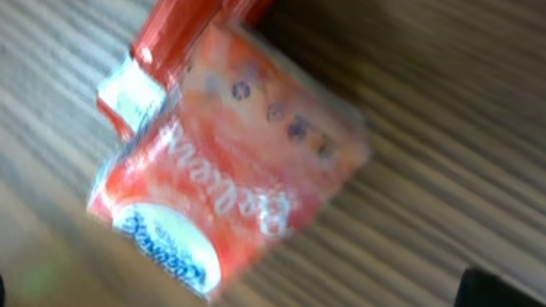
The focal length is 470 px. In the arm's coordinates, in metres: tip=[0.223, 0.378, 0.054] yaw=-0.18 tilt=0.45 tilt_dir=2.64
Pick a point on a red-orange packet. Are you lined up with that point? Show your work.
Red-orange packet: pixel (224, 176)
Going straight down, the gripper lands at: (279, 220)
Offset right in the image: about -0.014 m
Offset up in the image: about 0.011 m
Image right, in the arm's axes = (cos(yaw), sin(yaw)) = (cos(-0.18), sin(-0.18)) = (0.984, -0.179)
Image up, in the arm's axes = (-sin(yaw), cos(yaw)) = (0.179, 0.984)
Move = offset right * image right + offset up * image up = -0.014 * (0.984, -0.179) + 0.011 * (0.179, 0.984) = (-0.012, 0.013) m
Goal = tip + move = (0.223, 0.378) + (-0.012, 0.013) = (0.211, 0.391) m
Distance to move = sqrt((-0.012)^2 + 0.013^2) = 0.018 m
Lined up (within 0.02 m)? 0.018 < 0.02, so yes
